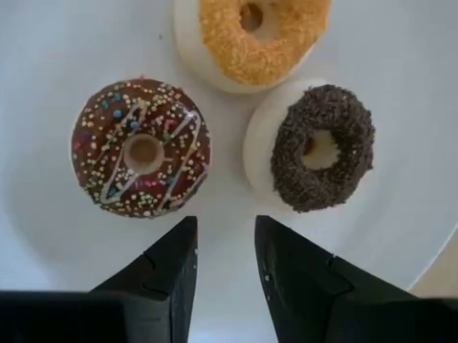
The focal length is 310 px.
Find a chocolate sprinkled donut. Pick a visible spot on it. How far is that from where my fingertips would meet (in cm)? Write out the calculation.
Where the fingertips would meet: pixel (217, 228), depth ≈ 11.0 cm
Chocolate sprinkled donut: pixel (142, 146), depth ≈ 9.2 cm
Ahead = object depth − fingertip depth = 9.2 − 11.0 = -1.8 cm
Right of the fingertips ≈ -2.4 cm
Down from the fingertips ≈ -2.7 cm
Distance = √(ahead² + right² + down²) = √((-1.8)² + (-2.4)² + (-2.7)²) = 4.0 cm
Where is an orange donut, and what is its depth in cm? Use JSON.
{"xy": [262, 32], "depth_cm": 9.2}
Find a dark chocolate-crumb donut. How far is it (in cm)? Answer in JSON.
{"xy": [319, 146], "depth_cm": 11.4}
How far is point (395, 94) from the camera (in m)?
0.13
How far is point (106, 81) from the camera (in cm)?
10.3
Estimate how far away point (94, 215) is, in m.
0.11
